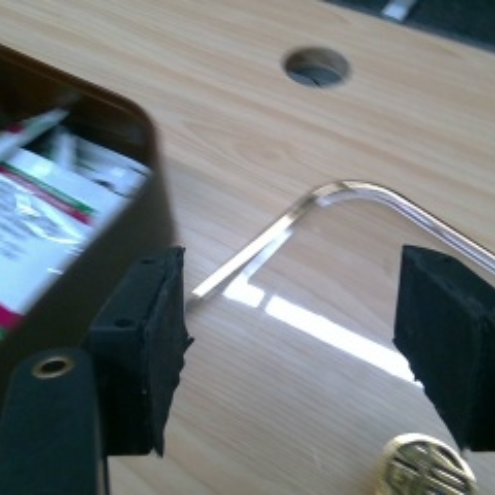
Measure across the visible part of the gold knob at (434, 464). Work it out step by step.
True size ≈ 3.0 cm
Edge pixels: (382, 464), (467, 464)
Apparent size = 467 - 382 = 85 px
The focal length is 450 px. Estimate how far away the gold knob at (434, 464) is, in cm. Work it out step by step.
Depth = focal length · true size / apparent size = 450 · 3.0 / 85 = 15.9 cm
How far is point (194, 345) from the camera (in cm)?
21.0
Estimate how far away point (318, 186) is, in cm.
26.5
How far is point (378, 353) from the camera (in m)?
0.210
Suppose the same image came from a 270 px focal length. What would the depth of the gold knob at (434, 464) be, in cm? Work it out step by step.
Depth = focal length · true size / apparent size = 270 · 3.0 / 85 = 9.5 cm
